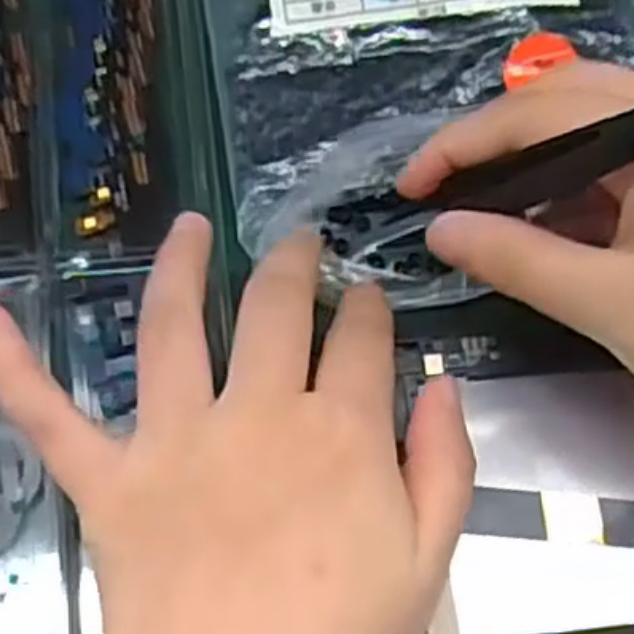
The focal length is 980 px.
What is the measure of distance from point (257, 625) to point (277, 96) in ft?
0.583

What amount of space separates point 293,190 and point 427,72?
0.194 ft

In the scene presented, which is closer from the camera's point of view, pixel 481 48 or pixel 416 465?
pixel 416 465

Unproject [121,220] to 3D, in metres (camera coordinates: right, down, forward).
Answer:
(-0.058, -0.028, 0.304)

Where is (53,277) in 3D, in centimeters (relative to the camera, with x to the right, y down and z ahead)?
(-7.6, -1.1, 29.4)

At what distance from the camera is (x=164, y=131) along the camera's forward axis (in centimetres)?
31.6

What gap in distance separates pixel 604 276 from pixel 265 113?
0.133 m

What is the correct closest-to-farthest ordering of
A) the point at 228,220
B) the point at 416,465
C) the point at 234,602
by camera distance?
the point at 234,602 < the point at 416,465 < the point at 228,220

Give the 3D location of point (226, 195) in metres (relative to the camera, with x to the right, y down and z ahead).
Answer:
(-0.027, -0.036, 0.306)

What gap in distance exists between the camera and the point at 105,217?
0.996ft

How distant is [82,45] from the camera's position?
0.330 meters

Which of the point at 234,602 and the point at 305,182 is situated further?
the point at 305,182

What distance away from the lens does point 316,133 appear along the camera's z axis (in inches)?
12.29

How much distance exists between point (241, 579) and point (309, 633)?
1.8 centimetres

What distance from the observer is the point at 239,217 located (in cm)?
30.3

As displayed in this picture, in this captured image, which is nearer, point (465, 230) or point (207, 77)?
point (465, 230)

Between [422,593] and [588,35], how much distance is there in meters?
0.193

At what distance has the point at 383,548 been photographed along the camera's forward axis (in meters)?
0.209

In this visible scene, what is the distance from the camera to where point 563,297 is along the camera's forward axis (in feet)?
0.754

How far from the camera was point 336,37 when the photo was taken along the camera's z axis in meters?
0.319

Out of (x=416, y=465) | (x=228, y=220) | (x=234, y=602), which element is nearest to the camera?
(x=234, y=602)

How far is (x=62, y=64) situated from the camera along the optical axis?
327 millimetres

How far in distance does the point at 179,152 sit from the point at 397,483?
138 mm
